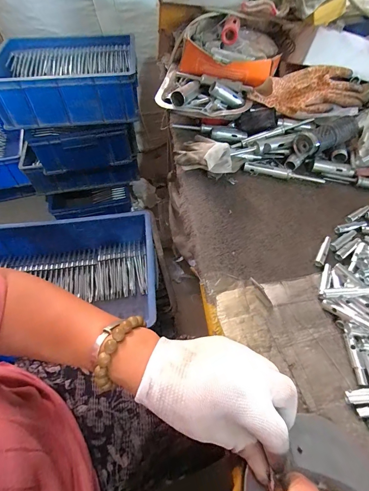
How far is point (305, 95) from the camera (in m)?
0.47
